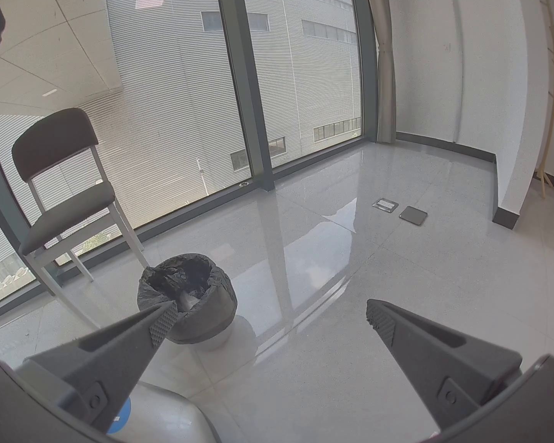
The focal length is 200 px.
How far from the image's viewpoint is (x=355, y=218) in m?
0.980

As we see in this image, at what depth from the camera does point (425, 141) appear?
69.63 inches

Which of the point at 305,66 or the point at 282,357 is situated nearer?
the point at 282,357

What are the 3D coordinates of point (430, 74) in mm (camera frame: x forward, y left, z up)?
(1374, -1578, 1434)

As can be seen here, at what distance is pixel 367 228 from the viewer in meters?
0.908

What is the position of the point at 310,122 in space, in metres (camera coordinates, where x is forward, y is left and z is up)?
(1.556, -0.291, 0.840)

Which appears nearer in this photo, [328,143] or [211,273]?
[211,273]

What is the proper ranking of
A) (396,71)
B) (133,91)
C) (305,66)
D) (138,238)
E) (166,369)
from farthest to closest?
(396,71), (305,66), (138,238), (133,91), (166,369)

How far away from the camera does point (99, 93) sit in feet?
2.080

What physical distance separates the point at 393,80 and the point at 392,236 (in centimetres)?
180.1

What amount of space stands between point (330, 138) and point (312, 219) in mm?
1161

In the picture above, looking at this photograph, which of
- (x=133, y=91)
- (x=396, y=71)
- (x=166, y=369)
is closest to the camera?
(x=166, y=369)

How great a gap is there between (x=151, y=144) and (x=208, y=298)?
940 millimetres

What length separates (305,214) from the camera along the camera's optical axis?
1.062 metres

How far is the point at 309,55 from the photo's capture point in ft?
4.109

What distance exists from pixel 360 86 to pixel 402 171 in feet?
3.829

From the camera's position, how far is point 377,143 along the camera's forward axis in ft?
6.504

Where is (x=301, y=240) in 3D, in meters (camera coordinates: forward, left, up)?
(0.902, -0.110, -0.088)

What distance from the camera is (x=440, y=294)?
0.571 metres

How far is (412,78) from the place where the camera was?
1.532m

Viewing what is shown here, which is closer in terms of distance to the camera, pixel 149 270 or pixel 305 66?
pixel 149 270

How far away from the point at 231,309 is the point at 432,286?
2.275 feet

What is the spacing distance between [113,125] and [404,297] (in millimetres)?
1488
